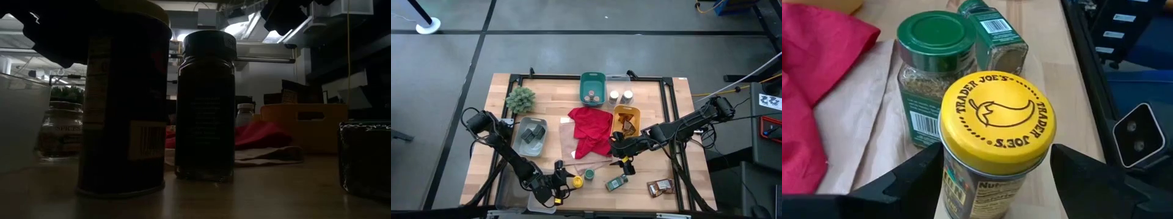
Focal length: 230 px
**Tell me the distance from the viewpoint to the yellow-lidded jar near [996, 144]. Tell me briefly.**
It's roughly 8.5 centimeters from the lens.

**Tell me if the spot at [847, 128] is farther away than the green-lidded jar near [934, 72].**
yep

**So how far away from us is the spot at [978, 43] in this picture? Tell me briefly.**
26.2 centimeters from the camera.

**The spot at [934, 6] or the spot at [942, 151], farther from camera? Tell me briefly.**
The spot at [934, 6] lies farther out.

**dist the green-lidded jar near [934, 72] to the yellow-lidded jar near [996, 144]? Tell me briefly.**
They're about 6.2 centimeters apart.

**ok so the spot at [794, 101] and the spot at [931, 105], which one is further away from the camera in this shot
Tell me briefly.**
The spot at [794, 101] is the farther one.

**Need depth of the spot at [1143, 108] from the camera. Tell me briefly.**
Looks like 18.5 centimeters.

